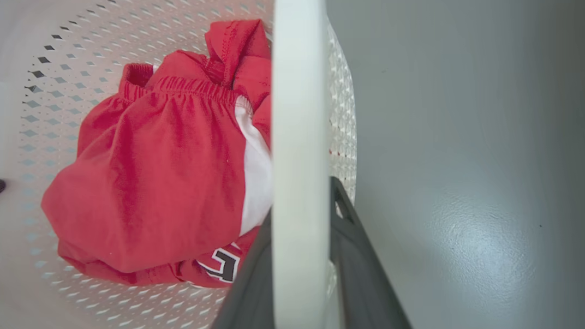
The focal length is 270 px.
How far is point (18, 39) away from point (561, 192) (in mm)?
372

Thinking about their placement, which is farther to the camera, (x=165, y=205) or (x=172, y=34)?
(x=172, y=34)

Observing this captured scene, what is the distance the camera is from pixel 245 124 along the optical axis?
0.176 meters

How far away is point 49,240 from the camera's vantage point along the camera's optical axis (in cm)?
22.1

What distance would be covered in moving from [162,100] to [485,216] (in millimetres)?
217

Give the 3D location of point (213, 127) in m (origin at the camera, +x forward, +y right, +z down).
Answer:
(0.171, -0.049, -0.024)

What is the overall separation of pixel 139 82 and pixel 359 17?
0.626 feet

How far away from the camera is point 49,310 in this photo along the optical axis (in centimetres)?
17.9

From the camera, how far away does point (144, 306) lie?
187 mm

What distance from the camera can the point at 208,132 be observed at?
0.168 m

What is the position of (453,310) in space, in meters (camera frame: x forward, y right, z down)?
(0.163, 0.102, 0.092)

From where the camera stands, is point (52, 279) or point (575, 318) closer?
point (575, 318)

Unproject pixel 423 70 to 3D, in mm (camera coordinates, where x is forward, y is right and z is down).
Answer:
(174, 89, -64)

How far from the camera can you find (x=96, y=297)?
194 millimetres

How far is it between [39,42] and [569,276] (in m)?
0.386

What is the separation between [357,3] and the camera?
0.646 feet

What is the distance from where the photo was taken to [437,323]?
6.55 inches

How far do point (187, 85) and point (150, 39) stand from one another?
2.82 inches

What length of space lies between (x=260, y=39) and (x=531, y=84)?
6.65 inches

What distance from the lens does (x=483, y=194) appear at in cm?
15.7

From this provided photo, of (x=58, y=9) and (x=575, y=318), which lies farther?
(x=58, y=9)
